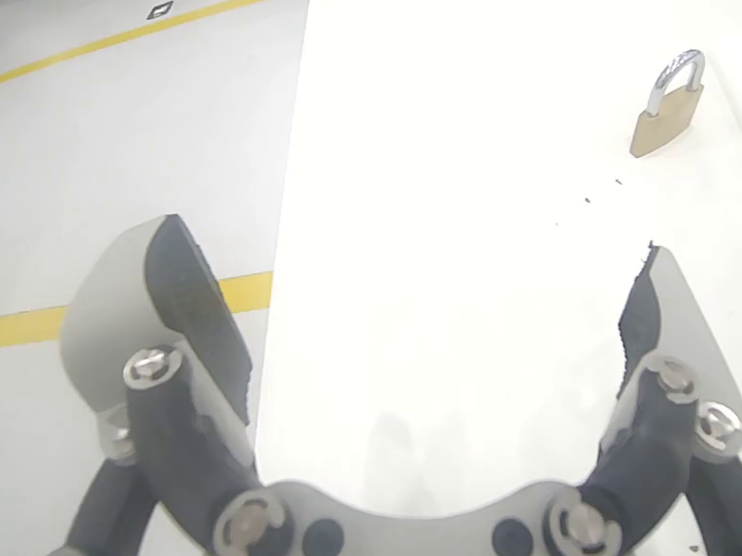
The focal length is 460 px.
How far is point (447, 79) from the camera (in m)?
0.362
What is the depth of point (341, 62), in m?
0.404
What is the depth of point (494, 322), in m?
0.251
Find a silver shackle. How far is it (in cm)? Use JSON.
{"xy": [692, 56], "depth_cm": 24.7}
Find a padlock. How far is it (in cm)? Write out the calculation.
Location: (667, 115)
Endpoints: (649, 152), (696, 49)
Span in the image = √((696 − 649)² + (152 − 49)²) = 113 px
Actual span ≈ 6.3 cm
Distance = focal length × actual span ÷ span in the image = 460 × 6.3 ÷ 113 = 25.6 cm
